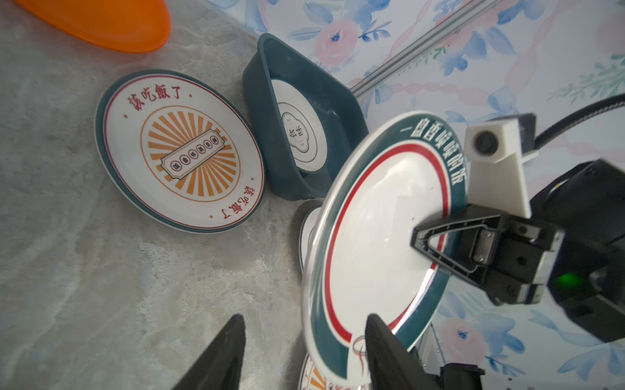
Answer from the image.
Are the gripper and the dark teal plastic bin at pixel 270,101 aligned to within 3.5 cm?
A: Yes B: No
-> B
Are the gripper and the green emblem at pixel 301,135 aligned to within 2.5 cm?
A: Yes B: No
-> A
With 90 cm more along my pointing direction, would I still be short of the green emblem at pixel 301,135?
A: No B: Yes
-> A
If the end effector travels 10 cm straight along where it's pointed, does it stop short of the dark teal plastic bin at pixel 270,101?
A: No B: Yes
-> B
